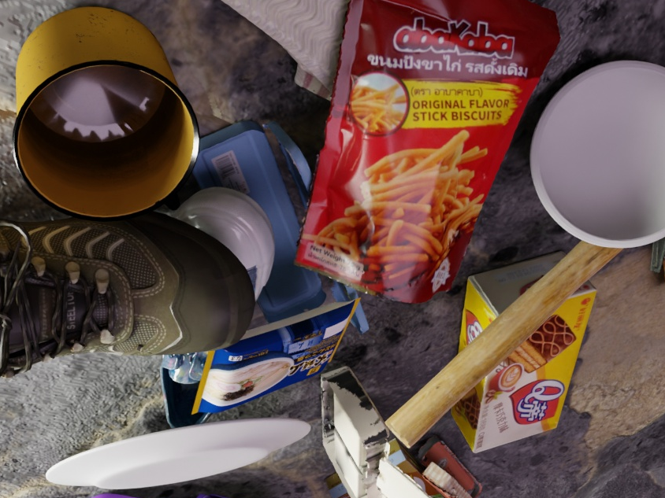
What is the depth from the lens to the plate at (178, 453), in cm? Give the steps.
Edge pixels: (45, 477), (308, 433)
Physical size across the view ≈ 24.7 cm
Size in pixels = √((308 − 45)² + (477 − 433)²) = 267 px
Focal length ≈ 720 px
Distance from the camera = focal length × physical size / size in pixels = 720 × 24.7 / 267 = 66.6 cm
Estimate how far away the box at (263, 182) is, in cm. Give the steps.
Edge pixels: (228, 126), (320, 307)
Physical size across the view ≈ 15.9 cm
Size in pixels = √((320 − 228)² + (307 − 126)²) = 203 px
Distance from the camera = focal length × physical size / size in pixels = 720 × 15.9 / 203 = 56.4 cm
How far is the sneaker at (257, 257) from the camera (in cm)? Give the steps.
Edge pixels: (213, 187), (202, 421)
Physical size across the view ≈ 18.4 cm
Size in pixels = √((213 − 202)² + (421 − 187)²) = 234 px
Distance from the camera = focal length × physical size / size in pixels = 720 × 18.4 / 234 = 56.6 cm
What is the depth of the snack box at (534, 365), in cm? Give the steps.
Edge pixels: (534, 258), (512, 442)
Physical size across the view ≈ 19.8 cm
Size in pixels = √((534 − 512)² + (442 − 258)²) = 185 px
Distance from the camera = focal length × physical size / size in pixels = 720 × 19.8 / 185 = 77.1 cm
